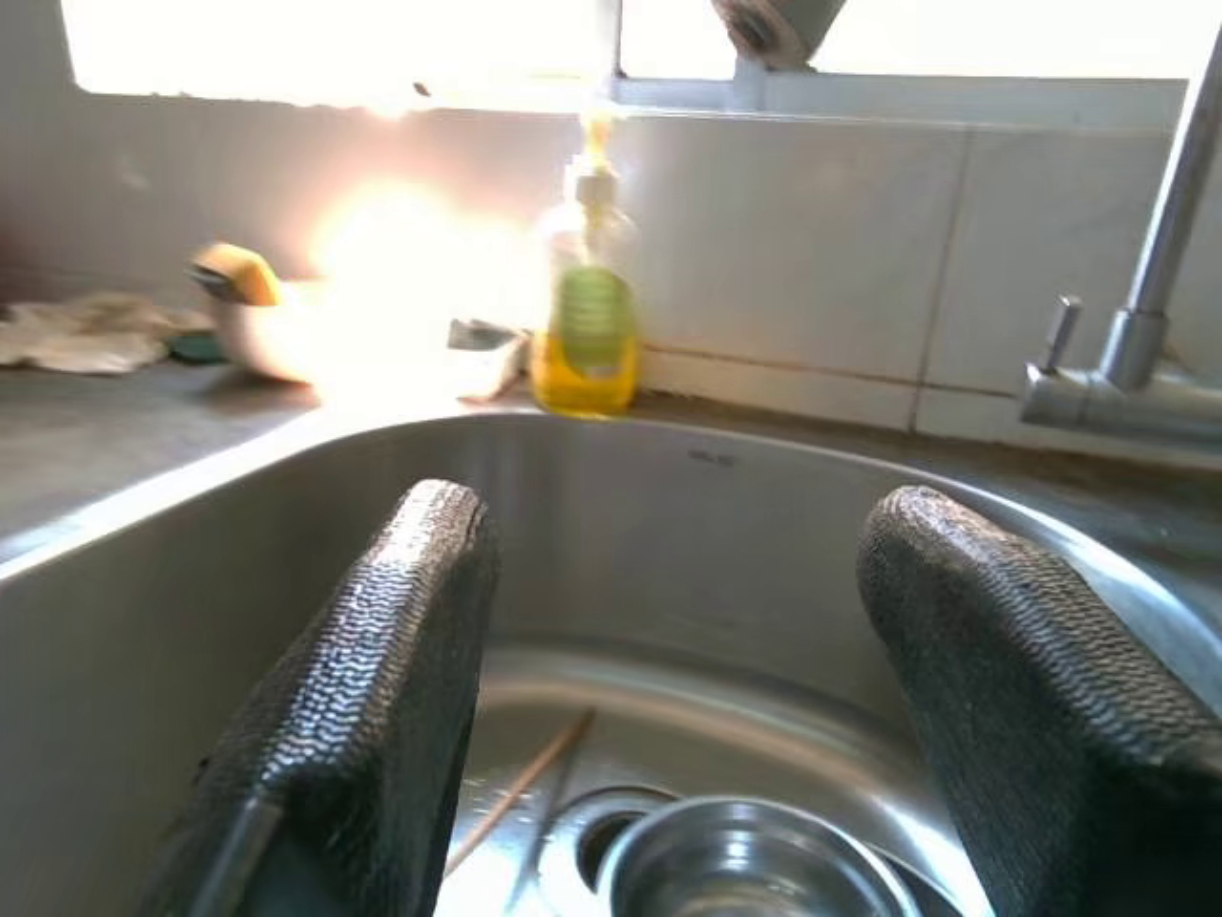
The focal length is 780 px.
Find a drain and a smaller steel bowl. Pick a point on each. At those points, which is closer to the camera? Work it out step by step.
Drain: pixel (583, 831), depth ≈ 44.3 cm
Smaller steel bowl: pixel (711, 854), depth ≈ 39.5 cm
Compare the depths: 39.5 < 44.3
Closer: smaller steel bowl
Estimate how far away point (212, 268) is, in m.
0.506
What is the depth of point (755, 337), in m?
0.524
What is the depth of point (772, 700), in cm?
50.7
